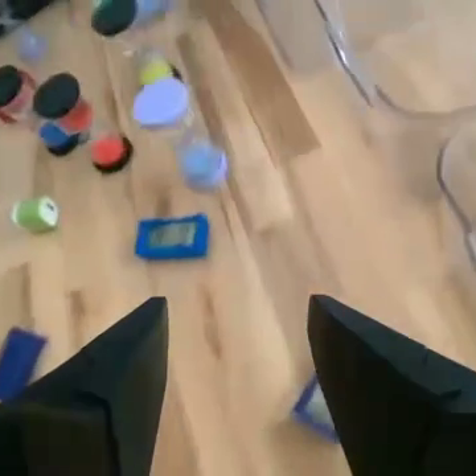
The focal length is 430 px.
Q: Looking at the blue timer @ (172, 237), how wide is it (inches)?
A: Around 1.4 inches across.
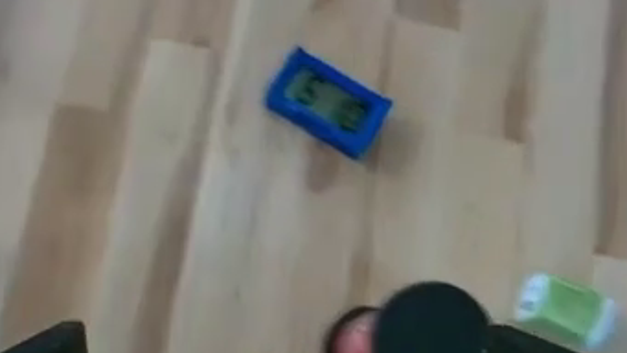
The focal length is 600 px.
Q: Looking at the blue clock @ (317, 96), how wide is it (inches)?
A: Around 1.4 inches across.
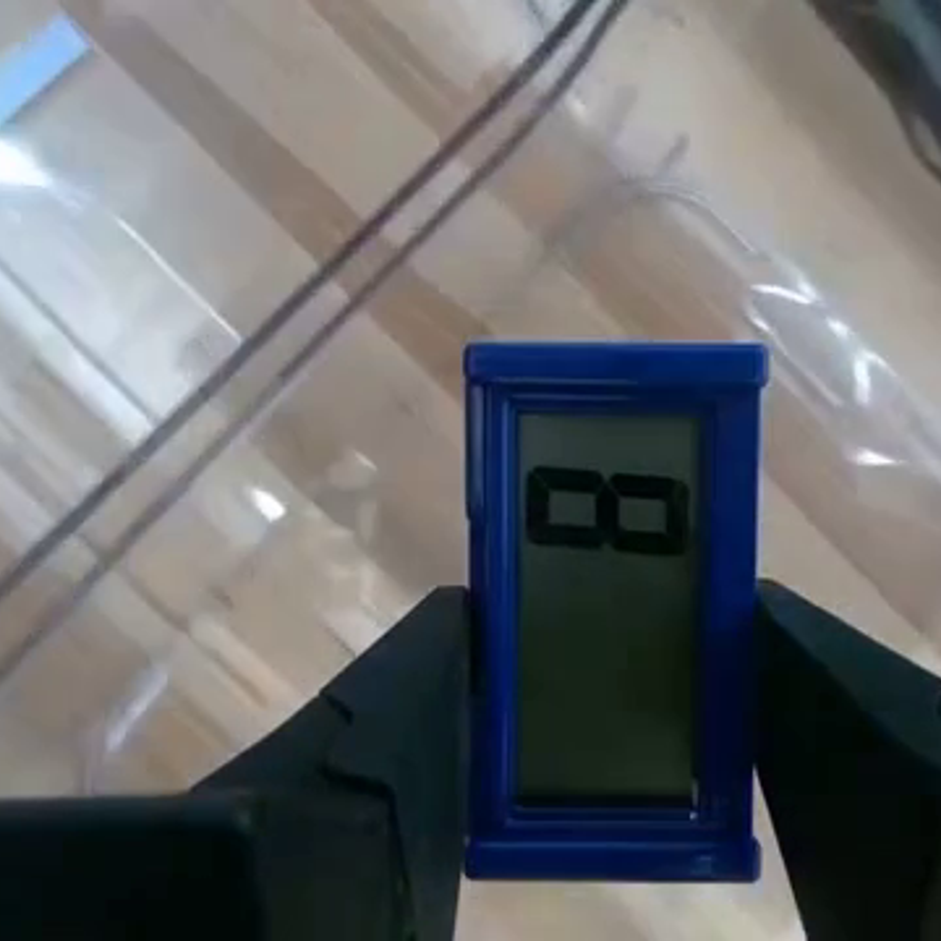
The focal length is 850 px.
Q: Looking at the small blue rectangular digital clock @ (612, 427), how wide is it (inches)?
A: Around 1.2 inches across.
